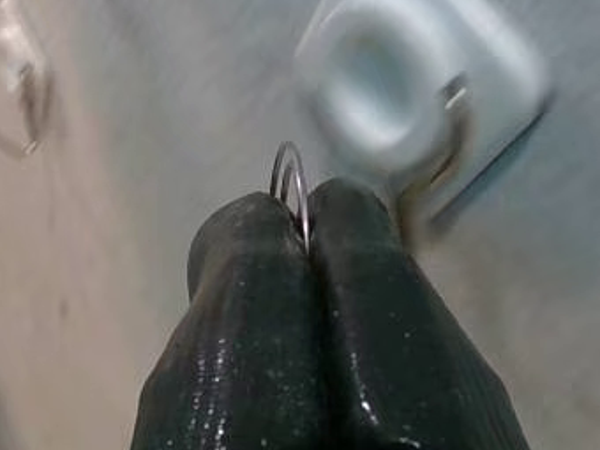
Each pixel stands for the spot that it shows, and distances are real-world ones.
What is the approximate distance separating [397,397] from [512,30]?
61 mm

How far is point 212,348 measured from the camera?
0.210ft

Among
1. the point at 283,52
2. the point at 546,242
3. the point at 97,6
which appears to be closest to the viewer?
the point at 546,242

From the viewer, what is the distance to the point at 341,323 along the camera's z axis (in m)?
0.07

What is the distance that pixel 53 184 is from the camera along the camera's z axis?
13.43 inches

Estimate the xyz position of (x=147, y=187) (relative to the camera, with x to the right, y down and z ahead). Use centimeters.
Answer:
(-5.1, -1.2, 23.5)

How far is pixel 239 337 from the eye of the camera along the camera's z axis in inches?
2.54

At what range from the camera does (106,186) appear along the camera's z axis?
27.3 centimetres

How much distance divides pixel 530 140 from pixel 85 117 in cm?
19.5

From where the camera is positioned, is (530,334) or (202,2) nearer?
(530,334)

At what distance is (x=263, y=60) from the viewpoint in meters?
0.15

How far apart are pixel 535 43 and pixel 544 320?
4.5 cm

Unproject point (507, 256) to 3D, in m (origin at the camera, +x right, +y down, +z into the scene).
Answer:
(0.034, 0.005, 0.118)

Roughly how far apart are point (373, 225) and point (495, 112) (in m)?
0.03

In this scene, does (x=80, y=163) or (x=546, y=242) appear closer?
(x=546, y=242)

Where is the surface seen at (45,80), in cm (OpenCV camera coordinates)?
(-10.6, -6.0, 28.8)

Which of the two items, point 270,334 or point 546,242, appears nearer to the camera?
point 270,334

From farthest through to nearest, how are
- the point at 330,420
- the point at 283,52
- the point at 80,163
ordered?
the point at 80,163, the point at 283,52, the point at 330,420

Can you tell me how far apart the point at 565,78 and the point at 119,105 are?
162mm

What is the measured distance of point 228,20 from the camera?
0.15 m

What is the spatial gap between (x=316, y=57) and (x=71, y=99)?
17.3 centimetres

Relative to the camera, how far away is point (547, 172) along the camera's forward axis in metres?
0.11

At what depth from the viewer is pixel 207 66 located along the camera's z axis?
0.556ft
